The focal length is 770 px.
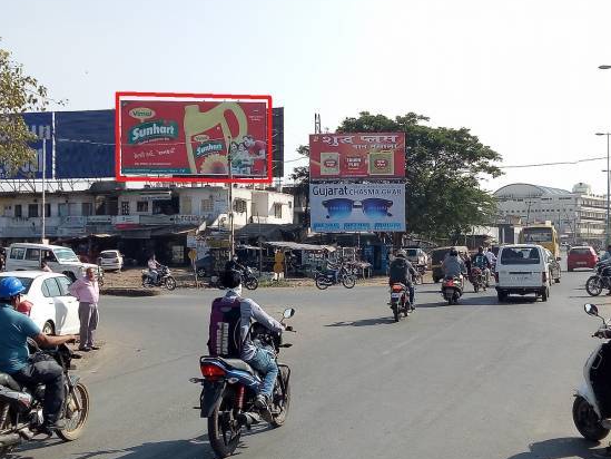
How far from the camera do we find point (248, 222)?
5752 cm

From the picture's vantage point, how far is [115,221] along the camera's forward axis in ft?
181

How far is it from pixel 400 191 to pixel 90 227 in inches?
955

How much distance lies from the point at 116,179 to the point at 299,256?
14228mm

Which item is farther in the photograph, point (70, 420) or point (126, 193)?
point (126, 193)

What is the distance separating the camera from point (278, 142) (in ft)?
158

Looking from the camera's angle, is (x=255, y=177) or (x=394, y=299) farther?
(x=255, y=177)

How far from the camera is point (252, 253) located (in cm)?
4393

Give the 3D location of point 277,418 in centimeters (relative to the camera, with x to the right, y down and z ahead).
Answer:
(-28, 188, 766)

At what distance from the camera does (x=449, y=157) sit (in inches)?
2109

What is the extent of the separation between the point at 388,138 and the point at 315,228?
7157mm

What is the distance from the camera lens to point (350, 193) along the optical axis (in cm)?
4516

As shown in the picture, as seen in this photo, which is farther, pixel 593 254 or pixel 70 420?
pixel 593 254

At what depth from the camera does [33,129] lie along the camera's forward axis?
159 feet

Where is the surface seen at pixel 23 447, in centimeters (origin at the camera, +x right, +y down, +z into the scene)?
(-259, 200, 696)

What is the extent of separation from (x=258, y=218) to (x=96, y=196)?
12329mm

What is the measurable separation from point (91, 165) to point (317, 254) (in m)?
19.1

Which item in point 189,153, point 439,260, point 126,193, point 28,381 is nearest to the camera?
point 28,381

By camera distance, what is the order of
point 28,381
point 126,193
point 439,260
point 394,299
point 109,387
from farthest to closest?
point 126,193 > point 439,260 > point 394,299 > point 109,387 > point 28,381

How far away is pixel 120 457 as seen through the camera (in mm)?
6553

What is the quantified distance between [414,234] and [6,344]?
49828 millimetres

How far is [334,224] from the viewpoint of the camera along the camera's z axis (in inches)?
1772

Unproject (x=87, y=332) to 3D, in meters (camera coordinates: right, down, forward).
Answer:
(-4.08, 1.93, 14.22)
